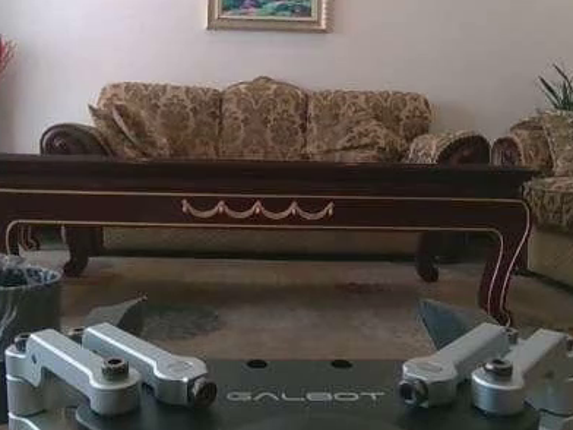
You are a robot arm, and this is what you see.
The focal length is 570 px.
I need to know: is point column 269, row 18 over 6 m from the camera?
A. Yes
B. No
B
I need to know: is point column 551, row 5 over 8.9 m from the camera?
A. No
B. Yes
A
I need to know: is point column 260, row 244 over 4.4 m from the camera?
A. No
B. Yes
A
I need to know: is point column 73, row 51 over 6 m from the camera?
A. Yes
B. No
B
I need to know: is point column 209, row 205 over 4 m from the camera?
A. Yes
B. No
B
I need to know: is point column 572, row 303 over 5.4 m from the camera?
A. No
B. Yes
A
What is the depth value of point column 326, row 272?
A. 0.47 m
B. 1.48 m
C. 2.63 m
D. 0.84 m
C
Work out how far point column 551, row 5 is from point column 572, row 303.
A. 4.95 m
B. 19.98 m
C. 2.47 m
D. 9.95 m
C
